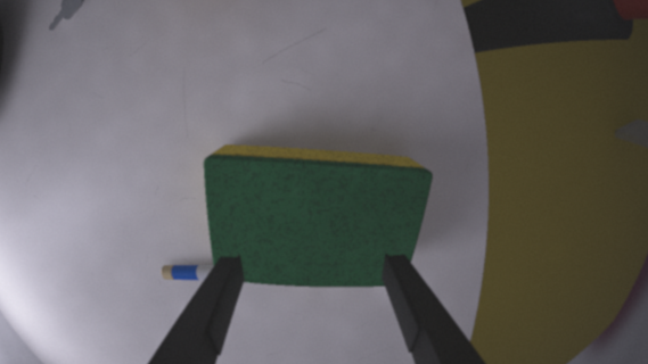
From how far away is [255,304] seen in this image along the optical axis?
173 mm

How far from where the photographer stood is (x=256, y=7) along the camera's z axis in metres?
0.11

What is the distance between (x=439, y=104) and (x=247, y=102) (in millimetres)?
106

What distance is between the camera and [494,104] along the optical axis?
756 millimetres

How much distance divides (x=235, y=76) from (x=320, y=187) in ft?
0.24

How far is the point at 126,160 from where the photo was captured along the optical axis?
13.2 centimetres

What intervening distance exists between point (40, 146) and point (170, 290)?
16.5 centimetres

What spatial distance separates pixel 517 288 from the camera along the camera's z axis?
3.581ft

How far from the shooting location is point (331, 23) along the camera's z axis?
11.8 cm

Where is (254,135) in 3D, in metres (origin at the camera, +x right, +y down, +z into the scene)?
(-0.037, -0.025, 0.135)

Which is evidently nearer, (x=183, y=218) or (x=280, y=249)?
(x=280, y=249)

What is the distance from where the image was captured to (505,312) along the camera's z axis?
1153 mm

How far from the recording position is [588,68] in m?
0.71

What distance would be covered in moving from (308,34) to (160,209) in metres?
0.14

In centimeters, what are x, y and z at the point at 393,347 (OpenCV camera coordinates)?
(6.5, 15.5, 20.4)

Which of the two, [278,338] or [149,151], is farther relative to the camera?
[278,338]

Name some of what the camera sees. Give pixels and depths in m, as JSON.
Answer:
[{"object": "sponge", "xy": [313, 213], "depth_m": 0.118}]
